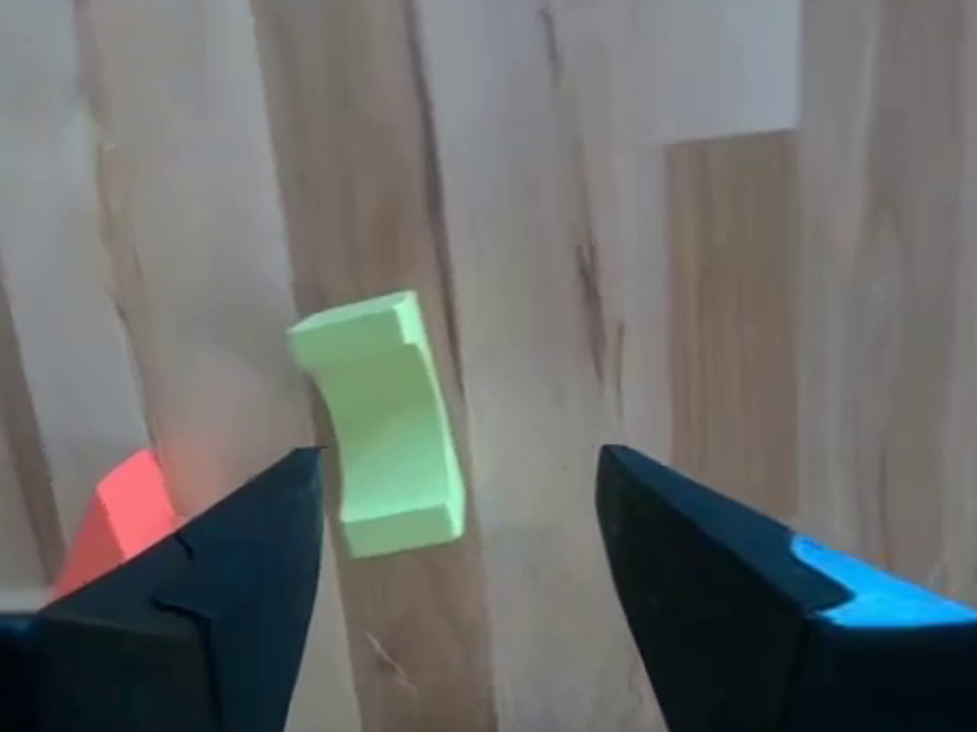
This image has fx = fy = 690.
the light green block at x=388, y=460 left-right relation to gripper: Left
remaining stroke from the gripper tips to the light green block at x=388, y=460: 6.8 centimetres
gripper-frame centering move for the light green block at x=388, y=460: 1.5 centimetres left, then 3.4 centimetres down
